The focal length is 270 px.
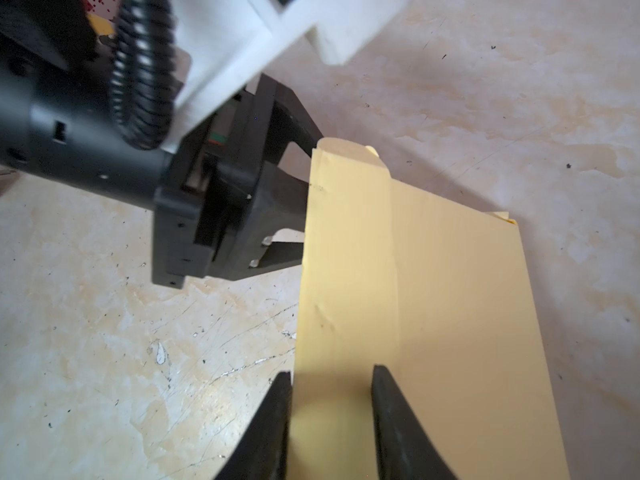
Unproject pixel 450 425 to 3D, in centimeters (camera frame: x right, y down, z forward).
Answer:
(5.3, 6.9, 10.7)

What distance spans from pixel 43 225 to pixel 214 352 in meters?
0.27

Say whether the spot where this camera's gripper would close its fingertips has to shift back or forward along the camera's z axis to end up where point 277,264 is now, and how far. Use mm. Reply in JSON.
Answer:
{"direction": "forward", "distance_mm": 54}

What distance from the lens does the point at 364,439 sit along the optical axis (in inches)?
3.45

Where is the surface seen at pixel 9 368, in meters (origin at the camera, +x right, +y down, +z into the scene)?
(-0.289, 0.111, 0.259)

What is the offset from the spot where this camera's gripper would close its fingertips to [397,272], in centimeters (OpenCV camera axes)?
(3.1, -3.6, 2.2)

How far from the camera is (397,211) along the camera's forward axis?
0.13 meters

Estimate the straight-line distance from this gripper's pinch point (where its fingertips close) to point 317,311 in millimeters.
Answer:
26

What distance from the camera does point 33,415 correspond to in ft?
0.78

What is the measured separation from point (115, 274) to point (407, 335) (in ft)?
0.94

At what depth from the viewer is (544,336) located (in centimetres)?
18.1

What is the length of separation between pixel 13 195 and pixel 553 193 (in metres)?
0.58

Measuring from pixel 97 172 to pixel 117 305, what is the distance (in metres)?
0.20

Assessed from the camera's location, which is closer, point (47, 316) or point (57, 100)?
point (57, 100)

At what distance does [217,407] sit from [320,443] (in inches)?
6.36

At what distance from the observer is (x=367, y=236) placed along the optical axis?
118 millimetres

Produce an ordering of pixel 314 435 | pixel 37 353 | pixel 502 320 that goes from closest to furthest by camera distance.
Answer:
pixel 314 435, pixel 502 320, pixel 37 353

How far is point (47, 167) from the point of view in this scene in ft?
0.34

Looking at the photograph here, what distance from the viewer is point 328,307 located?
0.10 m

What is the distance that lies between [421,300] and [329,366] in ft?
0.17

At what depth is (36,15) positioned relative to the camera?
0.258 ft

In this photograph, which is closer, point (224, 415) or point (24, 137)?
point (24, 137)

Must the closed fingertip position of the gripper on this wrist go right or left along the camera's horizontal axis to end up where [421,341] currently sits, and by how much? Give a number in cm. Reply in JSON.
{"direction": "right", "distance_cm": 4.0}

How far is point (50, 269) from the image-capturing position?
11.39 inches

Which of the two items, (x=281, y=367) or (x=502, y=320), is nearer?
(x=502, y=320)

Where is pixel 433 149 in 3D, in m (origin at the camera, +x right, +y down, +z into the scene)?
(0.106, -0.079, 0.245)

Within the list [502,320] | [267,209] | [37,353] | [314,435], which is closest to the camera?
[314,435]
